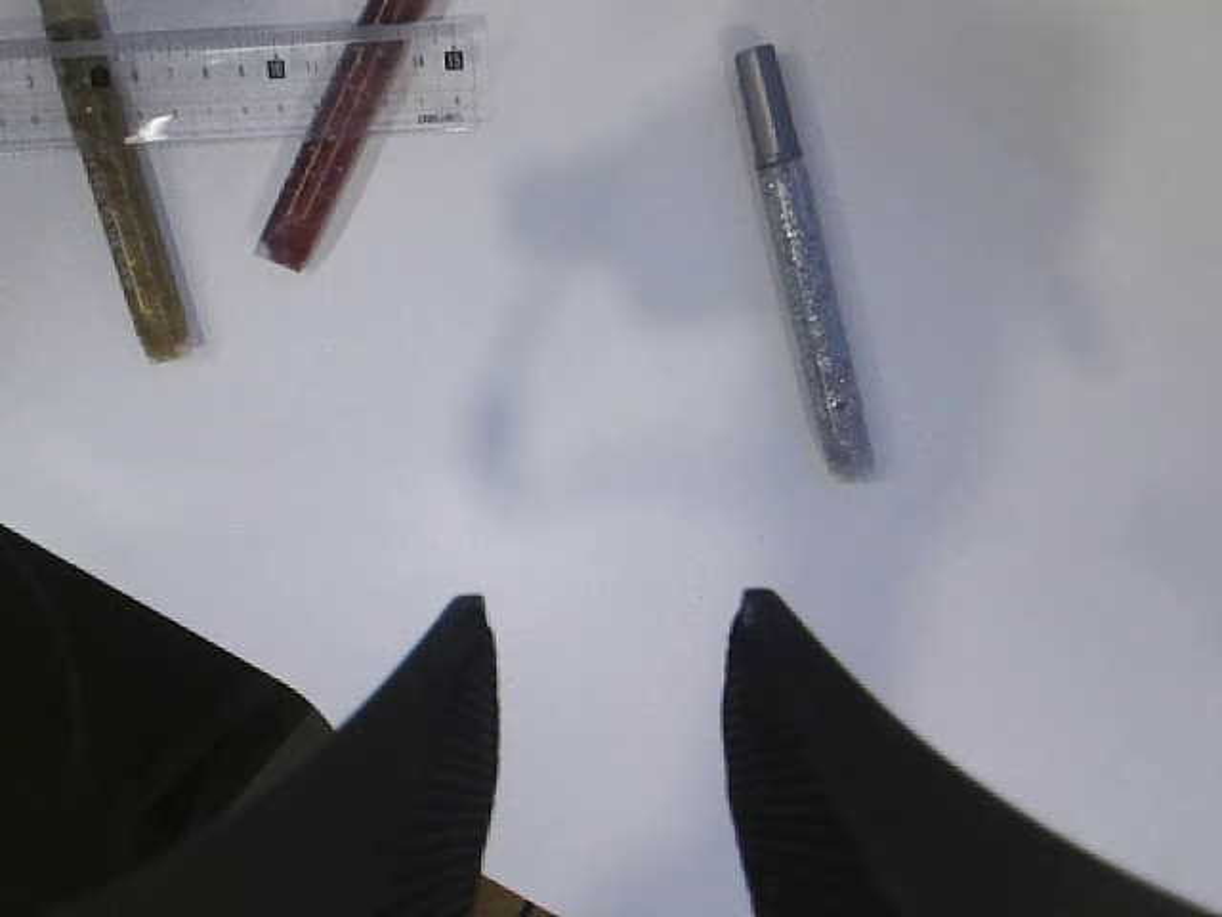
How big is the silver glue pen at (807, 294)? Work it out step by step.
Real span: about 12.9 cm
Endpoints: (749, 49), (852, 480)
Span in pixels = sqrt((852 - 749)^2 + (480 - 49)^2) = 443 px
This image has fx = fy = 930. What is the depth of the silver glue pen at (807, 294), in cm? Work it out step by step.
Depth = focal length * real span / span in pixels = 930 * 12.9 / 443 = 27.1 cm
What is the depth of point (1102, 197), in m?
0.278
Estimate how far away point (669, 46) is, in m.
0.275
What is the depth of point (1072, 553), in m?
0.295
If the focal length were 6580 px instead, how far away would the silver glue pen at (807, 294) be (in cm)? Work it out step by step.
Depth = focal length * real span / span in pixels = 6580 * 12.9 / 443 = 191.6 cm
